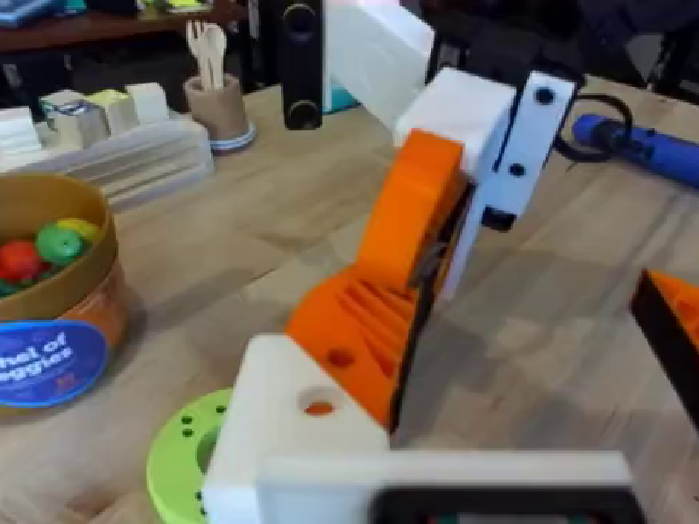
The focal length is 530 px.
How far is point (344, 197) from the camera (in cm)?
54.0
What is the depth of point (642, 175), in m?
0.625
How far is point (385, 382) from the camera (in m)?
0.174
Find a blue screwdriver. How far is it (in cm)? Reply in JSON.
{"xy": [689, 162], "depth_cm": 59.3}
